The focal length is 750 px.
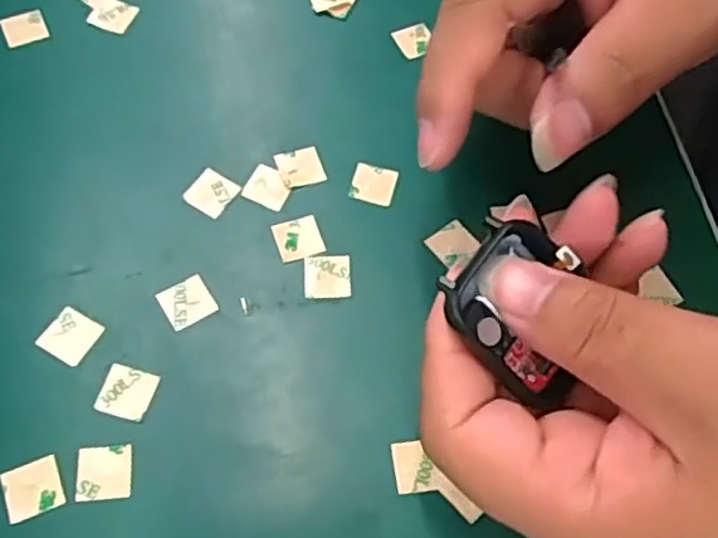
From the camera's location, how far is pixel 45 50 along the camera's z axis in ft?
0.956

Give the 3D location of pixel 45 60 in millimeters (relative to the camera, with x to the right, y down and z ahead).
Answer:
(-120, -80, 289)

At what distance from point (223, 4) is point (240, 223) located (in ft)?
0.339

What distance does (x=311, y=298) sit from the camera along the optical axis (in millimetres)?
249

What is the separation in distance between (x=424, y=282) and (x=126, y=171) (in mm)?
114

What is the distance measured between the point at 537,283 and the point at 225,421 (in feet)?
0.345

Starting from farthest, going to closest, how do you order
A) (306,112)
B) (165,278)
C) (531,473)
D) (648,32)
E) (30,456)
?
(306,112) > (165,278) > (30,456) > (648,32) > (531,473)

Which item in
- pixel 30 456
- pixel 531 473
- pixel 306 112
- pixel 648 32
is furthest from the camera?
pixel 306 112

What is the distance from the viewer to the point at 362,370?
239mm

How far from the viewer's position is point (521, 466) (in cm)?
17.3

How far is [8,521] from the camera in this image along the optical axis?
0.214 meters

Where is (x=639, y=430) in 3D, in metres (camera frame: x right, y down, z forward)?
(0.065, 0.038, 0.173)

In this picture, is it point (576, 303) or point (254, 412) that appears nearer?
point (576, 303)

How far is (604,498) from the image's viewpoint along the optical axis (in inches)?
6.52

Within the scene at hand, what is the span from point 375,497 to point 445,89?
0.120m

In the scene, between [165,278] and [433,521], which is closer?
[433,521]

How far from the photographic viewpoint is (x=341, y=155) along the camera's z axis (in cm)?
27.4

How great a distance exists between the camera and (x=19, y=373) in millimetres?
233

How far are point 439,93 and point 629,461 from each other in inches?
4.12

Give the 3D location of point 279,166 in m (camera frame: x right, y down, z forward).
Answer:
(-0.029, -0.037, 0.270)

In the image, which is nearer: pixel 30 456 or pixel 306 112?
pixel 30 456

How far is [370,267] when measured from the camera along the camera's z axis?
255 mm

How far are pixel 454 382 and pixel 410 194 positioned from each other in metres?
0.099
